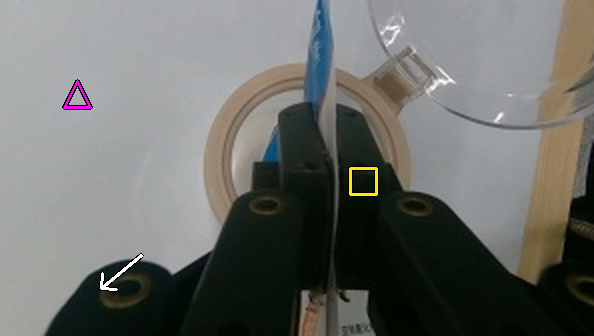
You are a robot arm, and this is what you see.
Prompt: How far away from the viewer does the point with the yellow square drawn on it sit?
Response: Approximately 8.9 cm.

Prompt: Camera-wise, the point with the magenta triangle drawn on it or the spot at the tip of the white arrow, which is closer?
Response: The spot at the tip of the white arrow.

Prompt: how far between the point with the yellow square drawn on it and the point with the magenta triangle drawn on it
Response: Approximately 20.9 cm.

